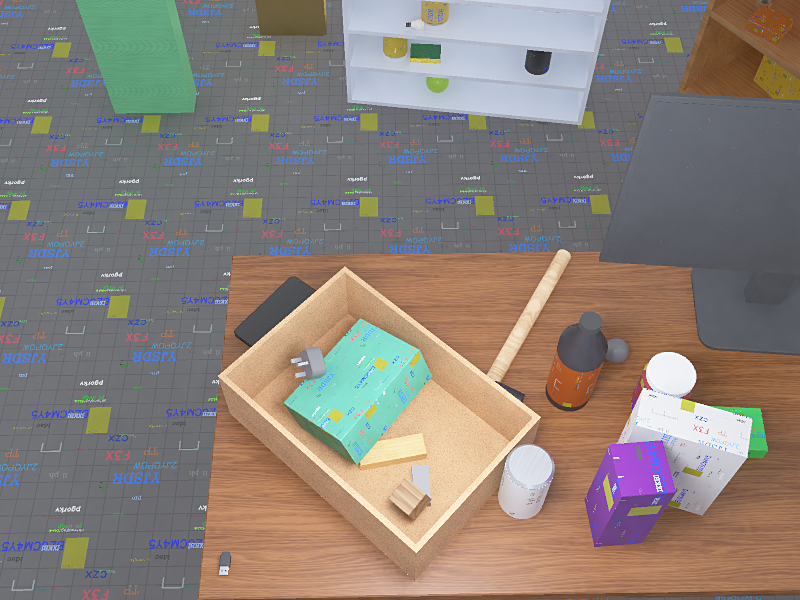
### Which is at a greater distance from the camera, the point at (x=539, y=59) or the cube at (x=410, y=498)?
the point at (x=539, y=59)

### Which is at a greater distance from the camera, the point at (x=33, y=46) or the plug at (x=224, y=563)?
the point at (x=33, y=46)

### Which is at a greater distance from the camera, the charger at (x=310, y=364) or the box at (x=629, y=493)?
the charger

